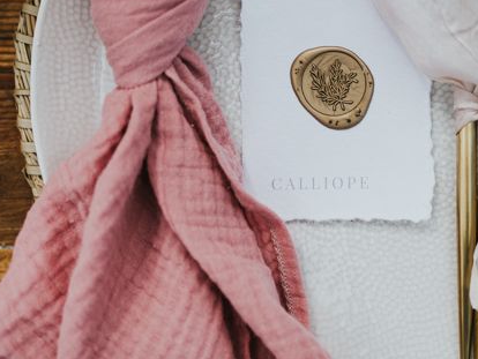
Query: More than 6 centimetres wide: is that true of the gold wax seal?
Result: Nope
